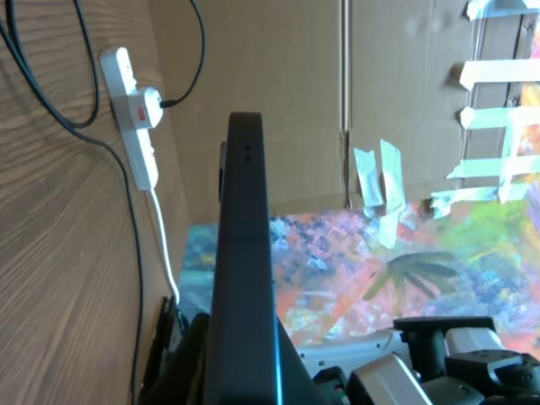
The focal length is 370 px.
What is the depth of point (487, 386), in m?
0.263
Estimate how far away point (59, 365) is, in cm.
29.8
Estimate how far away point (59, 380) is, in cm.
29.5
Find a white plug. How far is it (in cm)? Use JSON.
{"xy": [135, 101], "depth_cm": 48.7}
